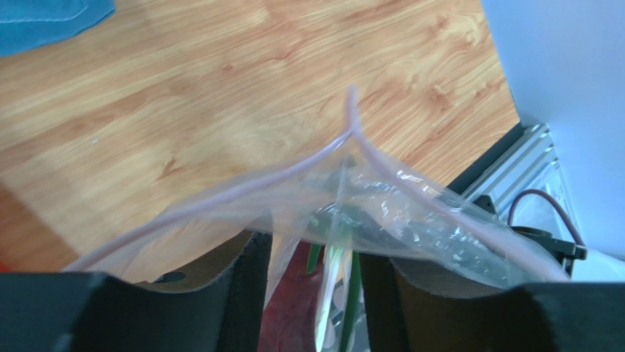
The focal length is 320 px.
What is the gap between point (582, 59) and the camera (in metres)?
0.482

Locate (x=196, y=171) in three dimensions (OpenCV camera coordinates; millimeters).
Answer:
(-113, -7, 295)

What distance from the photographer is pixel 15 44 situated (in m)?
0.171

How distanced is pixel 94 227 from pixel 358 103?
0.293m

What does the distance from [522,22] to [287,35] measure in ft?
1.391

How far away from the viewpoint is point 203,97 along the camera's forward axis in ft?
0.977

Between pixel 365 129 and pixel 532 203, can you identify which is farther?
pixel 532 203

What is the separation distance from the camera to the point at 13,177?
0.773 feet

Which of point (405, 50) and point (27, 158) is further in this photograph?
point (405, 50)

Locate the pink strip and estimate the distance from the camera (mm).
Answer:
(352, 132), 377 mm

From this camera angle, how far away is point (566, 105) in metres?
0.532

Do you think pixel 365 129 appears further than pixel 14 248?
Yes

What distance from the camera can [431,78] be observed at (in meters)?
0.435

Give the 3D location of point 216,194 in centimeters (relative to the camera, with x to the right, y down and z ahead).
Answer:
(-9.5, 1.4, 29.7)

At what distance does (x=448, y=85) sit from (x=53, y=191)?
0.468 meters

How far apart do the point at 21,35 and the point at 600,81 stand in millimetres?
674

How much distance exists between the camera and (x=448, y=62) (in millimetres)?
452

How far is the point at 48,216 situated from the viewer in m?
0.245
